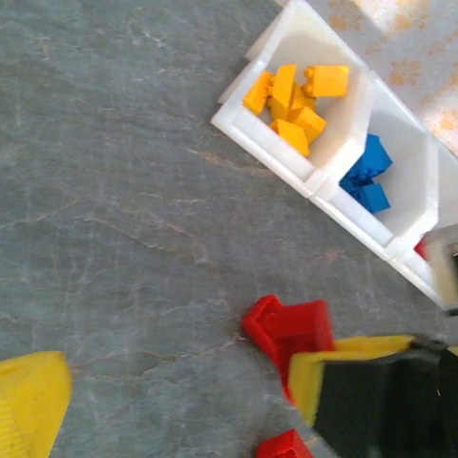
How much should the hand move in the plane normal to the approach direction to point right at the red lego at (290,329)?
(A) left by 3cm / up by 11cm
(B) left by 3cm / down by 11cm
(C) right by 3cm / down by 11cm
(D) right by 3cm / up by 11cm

(C)

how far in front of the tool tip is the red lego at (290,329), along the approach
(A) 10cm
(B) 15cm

(B)

